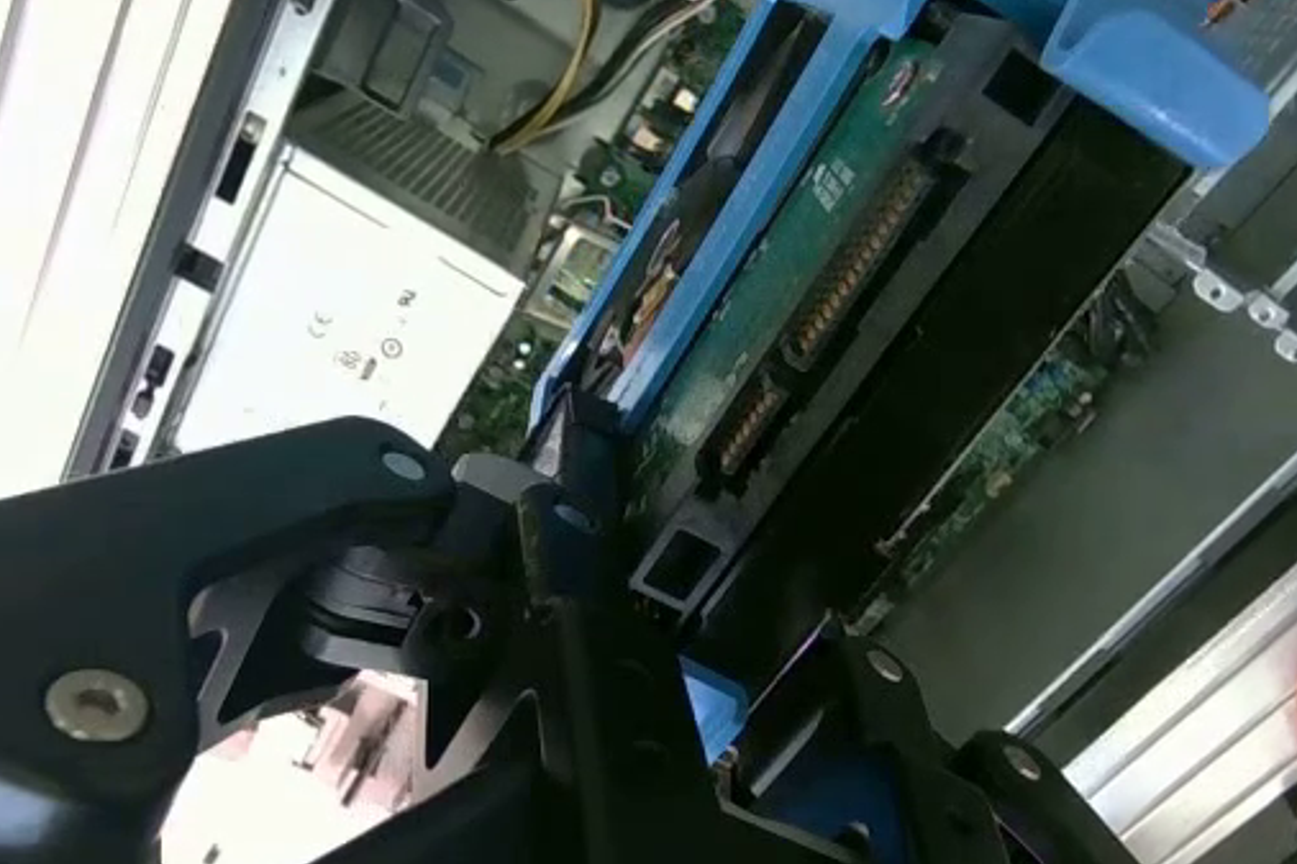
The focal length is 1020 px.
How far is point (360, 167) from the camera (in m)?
0.302
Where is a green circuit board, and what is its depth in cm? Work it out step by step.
Location: (836, 191)
Edges: (631, 499), (933, 56)
Size in pixels = sqrt((933 - 631)**2 + (499 - 56)**2) = 536 px
Real size ~ 6.7 cm
Depth = focal length * real size / size in pixels = 1020 * 6.7 / 536 = 12.8 cm
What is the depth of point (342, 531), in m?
0.102
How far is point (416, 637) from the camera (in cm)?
11.3
